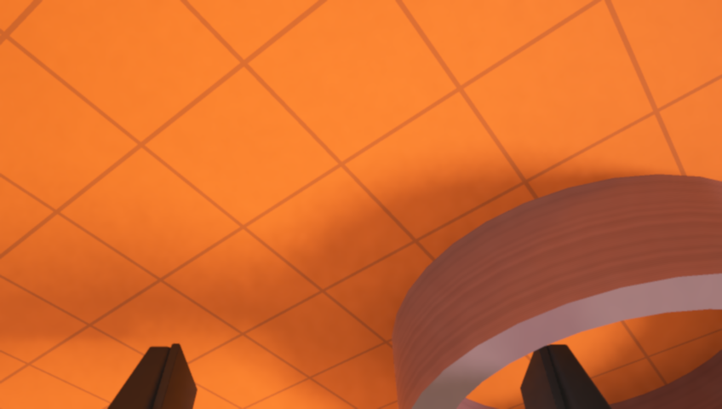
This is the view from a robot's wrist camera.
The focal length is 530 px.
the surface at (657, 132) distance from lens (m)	0.091
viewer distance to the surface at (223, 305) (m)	0.116
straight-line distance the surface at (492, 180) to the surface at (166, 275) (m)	0.068
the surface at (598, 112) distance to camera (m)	0.088
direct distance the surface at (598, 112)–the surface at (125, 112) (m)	0.077
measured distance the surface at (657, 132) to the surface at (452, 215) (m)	0.038
